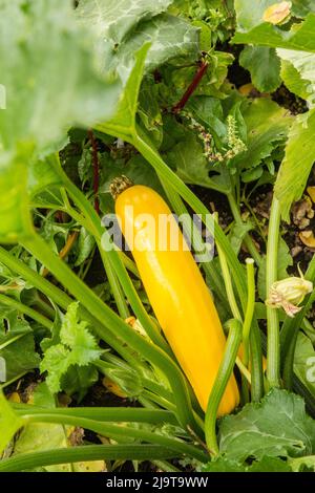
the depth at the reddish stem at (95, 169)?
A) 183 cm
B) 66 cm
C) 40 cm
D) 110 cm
D)
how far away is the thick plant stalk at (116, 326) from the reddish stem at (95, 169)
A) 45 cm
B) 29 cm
B)
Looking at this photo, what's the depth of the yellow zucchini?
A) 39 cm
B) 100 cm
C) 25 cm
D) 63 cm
B)
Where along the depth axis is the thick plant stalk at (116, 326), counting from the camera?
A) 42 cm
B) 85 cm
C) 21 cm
B)
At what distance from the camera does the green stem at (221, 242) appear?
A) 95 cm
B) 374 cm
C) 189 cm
A)
